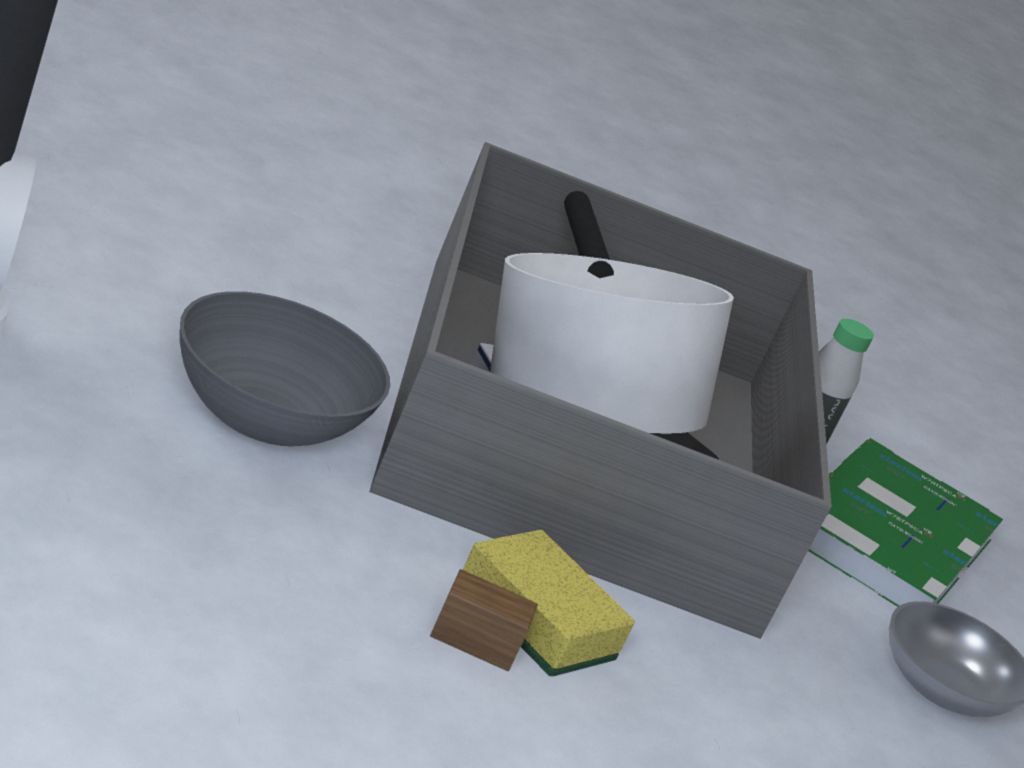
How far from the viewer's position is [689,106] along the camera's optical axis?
8.166 feet

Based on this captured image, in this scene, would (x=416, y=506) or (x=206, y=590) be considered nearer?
(x=206, y=590)

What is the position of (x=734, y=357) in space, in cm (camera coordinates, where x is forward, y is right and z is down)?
(191.8, 19.4, -2.3)

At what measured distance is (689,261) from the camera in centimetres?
188.0

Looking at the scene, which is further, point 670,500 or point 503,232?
point 503,232

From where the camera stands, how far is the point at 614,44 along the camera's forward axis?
257.5 cm

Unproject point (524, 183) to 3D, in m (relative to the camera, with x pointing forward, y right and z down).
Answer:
(1.861, 0.011, -0.169)

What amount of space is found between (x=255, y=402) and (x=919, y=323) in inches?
35.98

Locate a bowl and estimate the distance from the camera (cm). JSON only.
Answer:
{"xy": [956, 660], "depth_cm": 164.4}

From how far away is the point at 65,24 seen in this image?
2042 millimetres

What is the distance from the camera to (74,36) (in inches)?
79.78

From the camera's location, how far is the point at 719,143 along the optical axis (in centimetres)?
242.3

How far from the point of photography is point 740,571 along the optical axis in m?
1.556

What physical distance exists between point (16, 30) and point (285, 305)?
12.23 inches

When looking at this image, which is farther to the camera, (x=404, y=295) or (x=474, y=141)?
(x=474, y=141)

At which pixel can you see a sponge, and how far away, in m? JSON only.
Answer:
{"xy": [562, 598], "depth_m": 1.462}

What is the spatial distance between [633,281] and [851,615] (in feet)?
0.995

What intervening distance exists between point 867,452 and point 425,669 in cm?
58.5

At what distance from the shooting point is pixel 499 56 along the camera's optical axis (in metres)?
2.398
